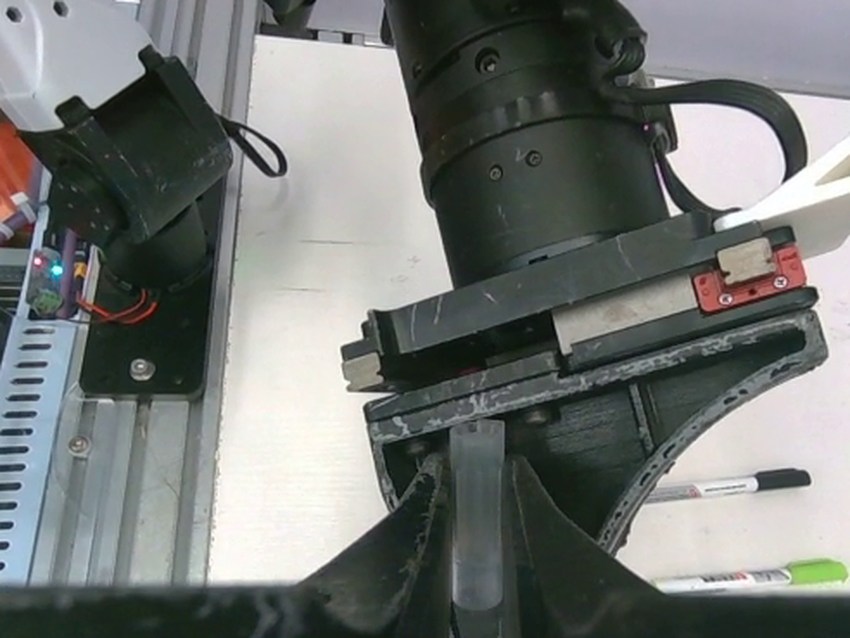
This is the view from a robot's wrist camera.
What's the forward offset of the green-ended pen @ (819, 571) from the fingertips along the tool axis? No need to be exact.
10 cm along the approach axis.

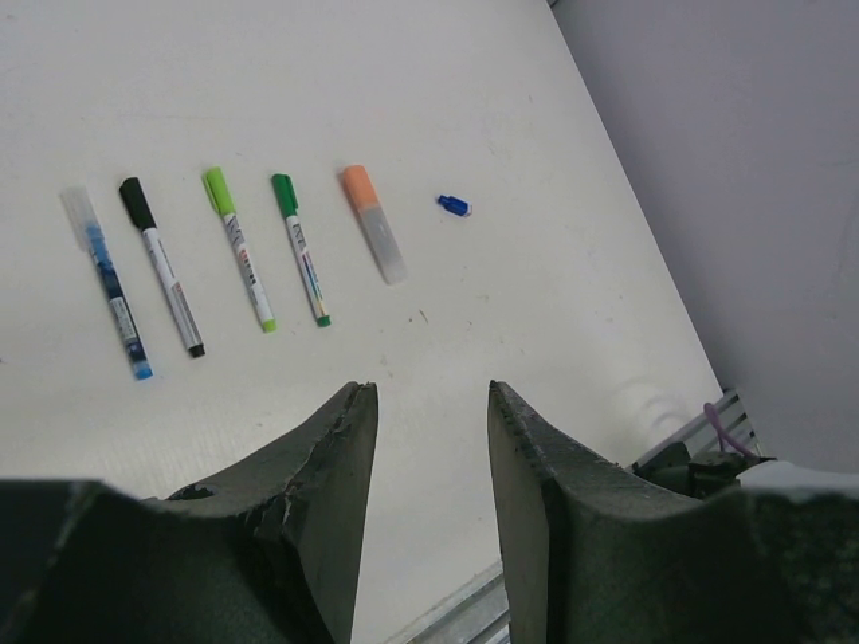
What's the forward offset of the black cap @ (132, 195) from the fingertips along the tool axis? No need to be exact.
23 cm along the approach axis.

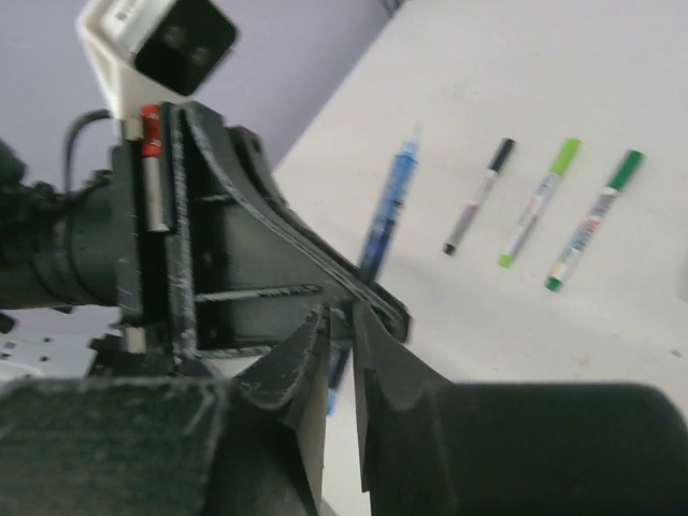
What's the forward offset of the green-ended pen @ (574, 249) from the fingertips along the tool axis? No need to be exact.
14 cm along the approach axis.

